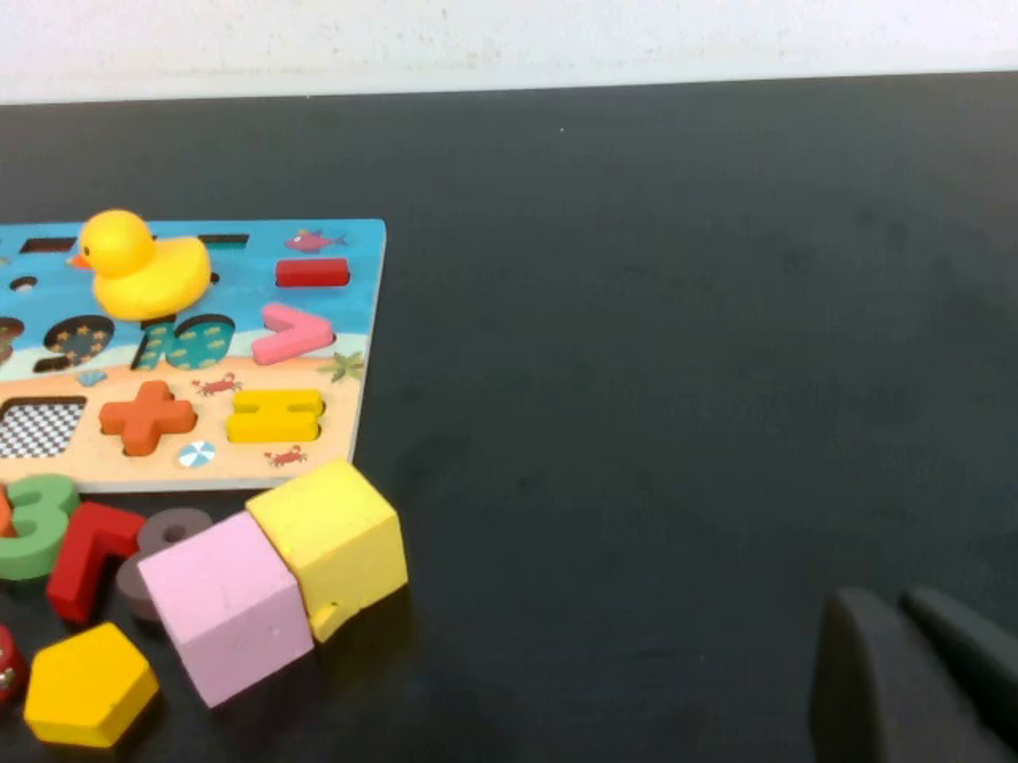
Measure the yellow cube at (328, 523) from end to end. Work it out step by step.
Actual span ≈ 4.5 cm
Endpoints: (303, 475), (370, 604)
Apparent span = √((370 − 303)² + (604 − 475)²) = 145 px
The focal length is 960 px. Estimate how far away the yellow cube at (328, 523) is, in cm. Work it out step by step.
Depth = focal length × actual span ÷ apparent span = 960 × 4.5 ÷ 145 = 29.8 cm
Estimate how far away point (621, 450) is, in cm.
35.1
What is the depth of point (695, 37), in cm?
55.4
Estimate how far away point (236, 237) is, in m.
0.458
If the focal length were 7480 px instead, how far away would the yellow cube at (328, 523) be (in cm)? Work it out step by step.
Depth = focal length × actual span ÷ apparent span = 7480 × 4.5 ÷ 145 = 232.1 cm
